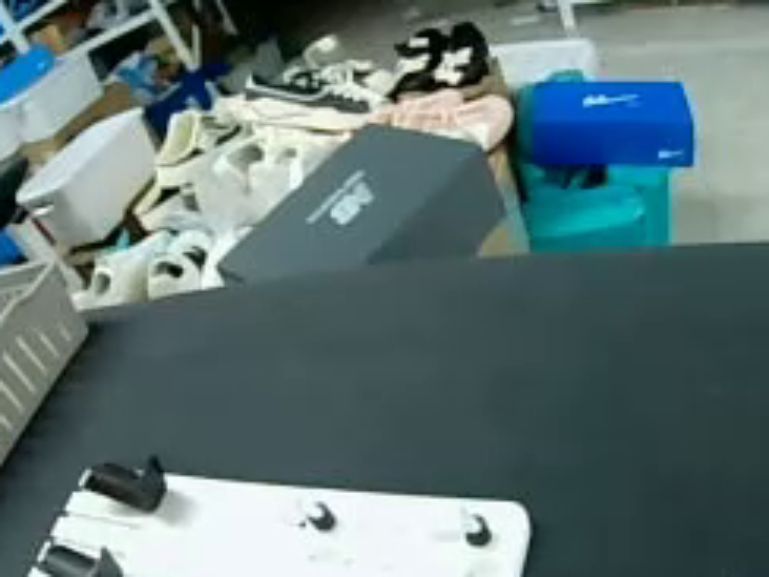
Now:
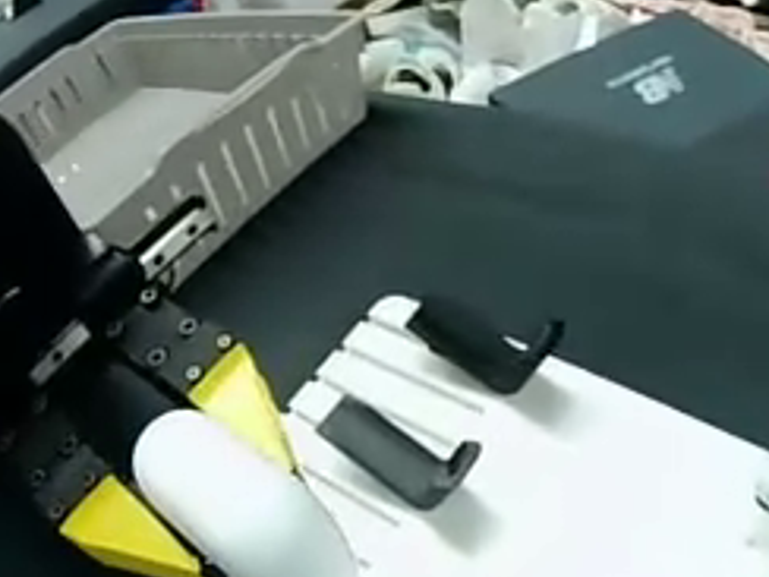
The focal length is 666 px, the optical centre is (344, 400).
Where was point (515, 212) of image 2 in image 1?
[175, 377]
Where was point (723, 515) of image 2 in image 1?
[288, 544]
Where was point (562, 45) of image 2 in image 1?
[279, 194]
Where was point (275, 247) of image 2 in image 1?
[33, 454]
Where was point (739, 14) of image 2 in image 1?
[444, 95]
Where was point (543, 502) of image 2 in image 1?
[176, 574]
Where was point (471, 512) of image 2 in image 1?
out of view
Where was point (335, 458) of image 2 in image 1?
out of view
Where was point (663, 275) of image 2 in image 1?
[268, 387]
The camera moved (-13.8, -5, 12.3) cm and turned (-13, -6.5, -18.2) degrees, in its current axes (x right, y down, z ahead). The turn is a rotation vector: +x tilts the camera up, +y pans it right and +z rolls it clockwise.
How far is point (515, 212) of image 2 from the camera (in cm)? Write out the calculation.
In image 1: (175, 377)
Lens distortion: too large to triangulate
Depth by eye ≈ 35.2 cm
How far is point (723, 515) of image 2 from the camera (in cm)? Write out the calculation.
In image 1: (288, 544)
Lens distortion: too large to triangulate
Depth by eye ≈ 21.4 cm
